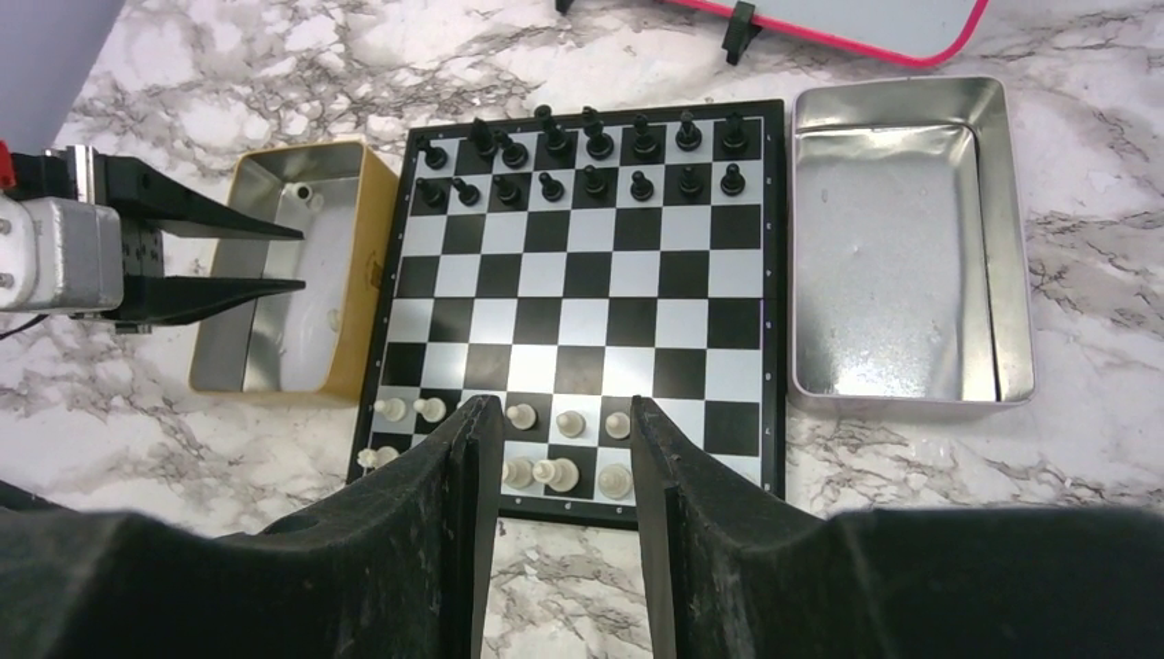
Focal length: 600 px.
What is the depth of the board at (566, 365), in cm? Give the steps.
Real size: about 28.0 cm
Edges: (565, 520), (569, 115)
Size in the image = sqrt((569 - 565)^2 + (520 - 115)^2) = 405 px
Distance = focal length * real size / size in the image = 600 * 28.0 / 405 = 41.5 cm
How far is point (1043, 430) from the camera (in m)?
0.32
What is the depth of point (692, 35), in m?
0.45
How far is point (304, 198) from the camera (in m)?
0.49
